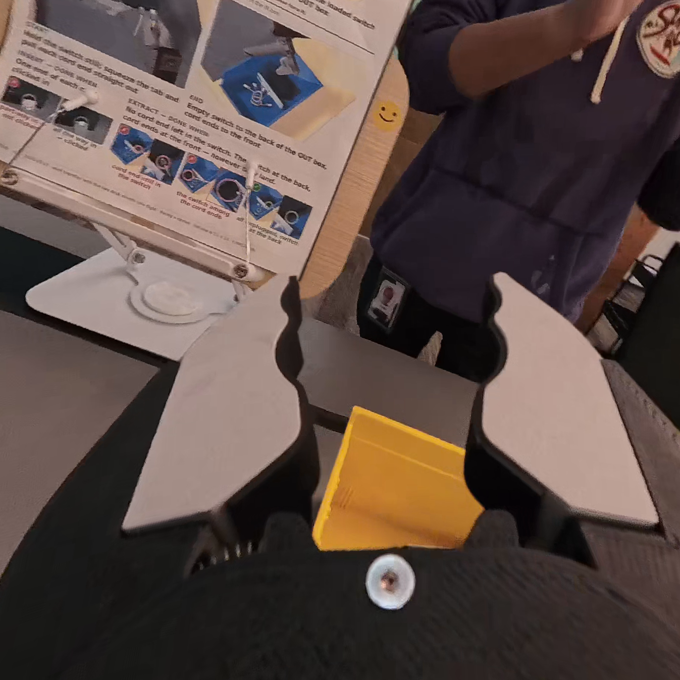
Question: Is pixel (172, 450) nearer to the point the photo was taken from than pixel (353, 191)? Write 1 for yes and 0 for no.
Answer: 1

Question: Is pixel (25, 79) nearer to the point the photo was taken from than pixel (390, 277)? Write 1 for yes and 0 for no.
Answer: 1

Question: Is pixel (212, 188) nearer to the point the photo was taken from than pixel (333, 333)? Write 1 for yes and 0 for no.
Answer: 1

